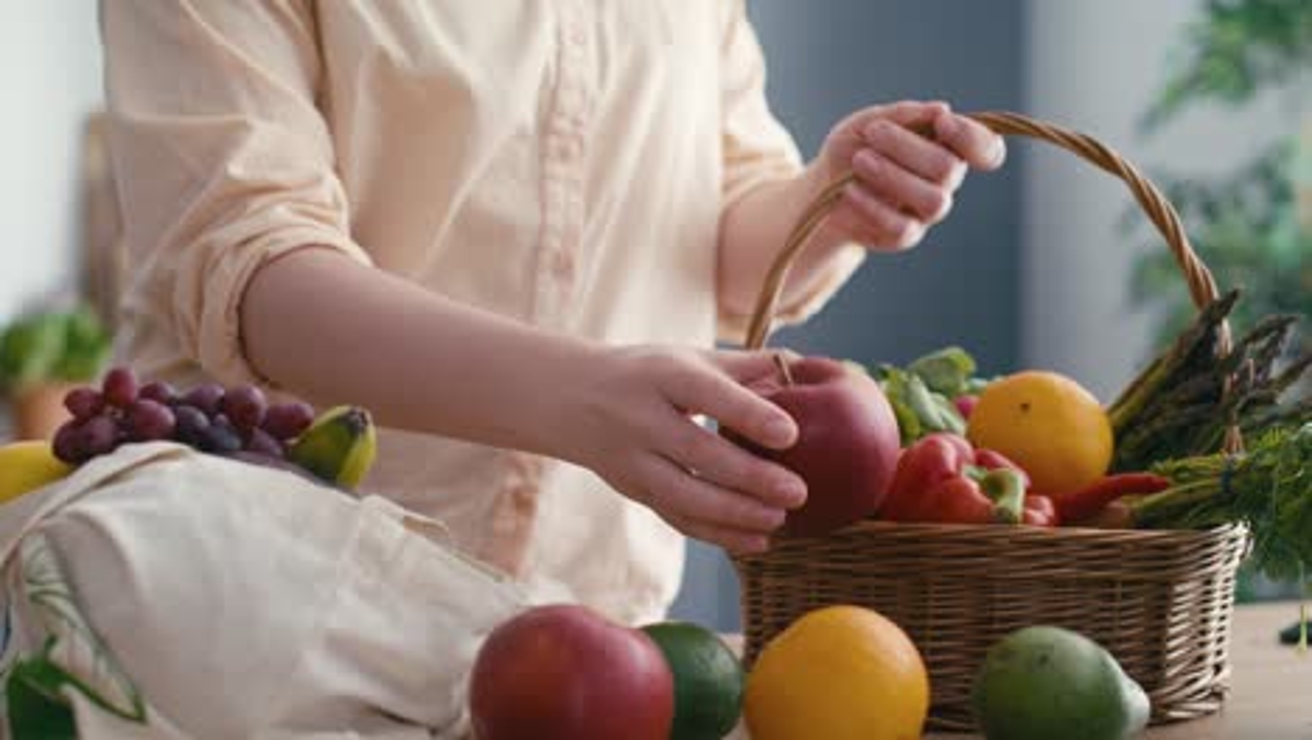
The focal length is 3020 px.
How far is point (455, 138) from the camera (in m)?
1.931
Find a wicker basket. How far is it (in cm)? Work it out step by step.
Position in the image: (1016, 562)
Edge pixels: (747, 343), (1223, 668)
Size in the image = sqrt((1223 - 747)^2 + (668 - 343)^2) = 576 px
Physical size ≈ 31.6 cm
Distance from the camera = focal length * physical size / size in the image = 3020 * 31.6 / 576 = 165.7 cm
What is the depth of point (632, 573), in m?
2.088
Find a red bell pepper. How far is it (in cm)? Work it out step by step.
Position in the image: (954, 486)
Edge pixels: (892, 480), (1024, 489)
Size in the image = sqrt((1024 - 892)^2 + (489 - 480)^2) = 132 px
Physical size ≈ 7.2 cm
Distance from the camera = focal length * physical size / size in the image = 3020 * 7.2 / 132 = 164.7 cm
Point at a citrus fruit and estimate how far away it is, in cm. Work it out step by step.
Position in the image: (1044, 430)
Edge pixels: (979, 396), (1108, 463)
Size in the image = sqrt((1108 - 979)^2 + (463 - 396)^2) = 145 px
Physical size ≈ 8.4 cm
Distance from the camera = focal length * physical size / size in the image = 3020 * 8.4 / 145 = 175.0 cm
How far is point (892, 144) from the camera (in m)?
1.896
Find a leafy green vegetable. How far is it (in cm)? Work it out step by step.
Position in the image: (929, 391)
Edge pixels: (895, 413), (974, 365)
Size in the image = sqrt((974 - 895)^2 + (413 - 365)^2) = 92 px
Physical size ≈ 5.5 cm
Distance from the camera = focal length * physical size / size in the image = 3020 * 5.5 / 92 = 180.5 cm
